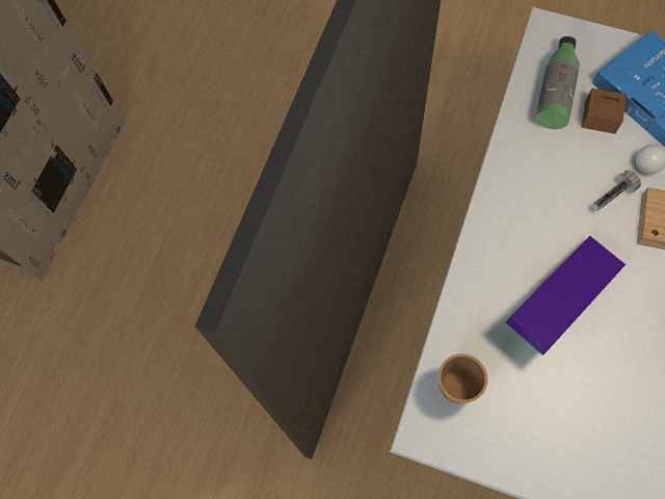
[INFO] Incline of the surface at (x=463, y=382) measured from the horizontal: 0 degrees
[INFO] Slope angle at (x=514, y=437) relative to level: 0 degrees
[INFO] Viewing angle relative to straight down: 21 degrees
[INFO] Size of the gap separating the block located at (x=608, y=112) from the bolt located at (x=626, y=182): 8 cm
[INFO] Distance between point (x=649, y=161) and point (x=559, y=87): 20 cm
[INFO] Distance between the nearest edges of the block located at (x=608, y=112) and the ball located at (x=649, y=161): 5 cm
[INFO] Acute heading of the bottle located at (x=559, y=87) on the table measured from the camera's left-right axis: 74 degrees
